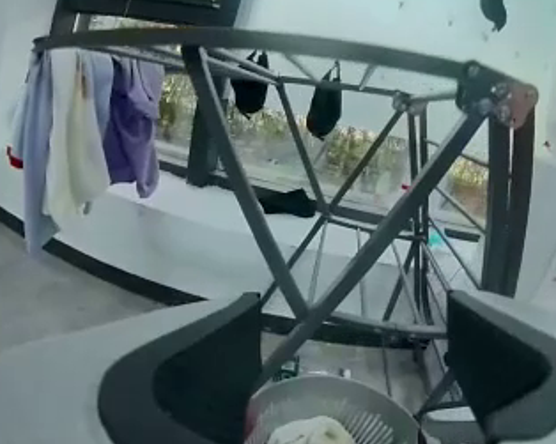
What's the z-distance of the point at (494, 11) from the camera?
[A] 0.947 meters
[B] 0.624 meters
B
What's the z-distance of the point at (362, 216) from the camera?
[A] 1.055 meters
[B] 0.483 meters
A
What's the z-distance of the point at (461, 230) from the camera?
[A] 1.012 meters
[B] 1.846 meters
A
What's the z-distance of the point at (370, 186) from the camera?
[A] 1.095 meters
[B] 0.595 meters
A
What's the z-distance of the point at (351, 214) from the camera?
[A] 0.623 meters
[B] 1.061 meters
B
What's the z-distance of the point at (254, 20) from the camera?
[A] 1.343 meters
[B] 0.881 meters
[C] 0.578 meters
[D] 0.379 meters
B
